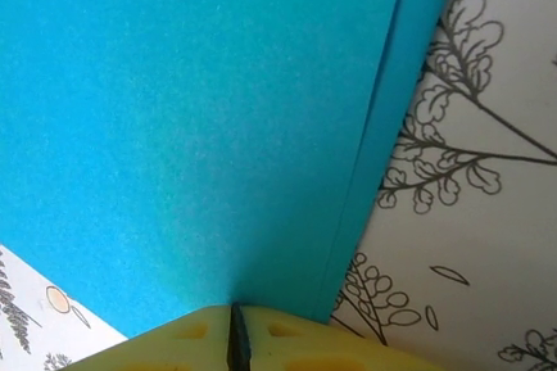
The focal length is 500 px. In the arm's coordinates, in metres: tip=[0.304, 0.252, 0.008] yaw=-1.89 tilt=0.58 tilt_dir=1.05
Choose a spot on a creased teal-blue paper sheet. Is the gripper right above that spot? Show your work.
Creased teal-blue paper sheet: pixel (203, 7)
Going straight down, the gripper lands at: (241, 326)
Gap right in the image ≈ -0.003 m
Gap up in the image ≈ 0.058 m
Image right, in the arm's axes = (cos(yaw), sin(yaw)) = (cos(-1.89), sin(-1.89)) = (-0.314, -0.949)
Image up, in the arm's axes = (-sin(yaw), cos(yaw)) = (0.949, -0.314)
Move = gap right · image right + gap up · image up = -0.003 · (-0.314, -0.949) + 0.058 · (0.949, -0.314) = (0.056, -0.015) m
Goal = tip + move = (0.304, 0.252) + (0.056, -0.015) = (0.360, 0.237) m
Length of the move = √(0.056² + (-0.015)²) = 0.058 m
Lined up (within 0.02 m)? 0.058 ≥ 0.02, so no
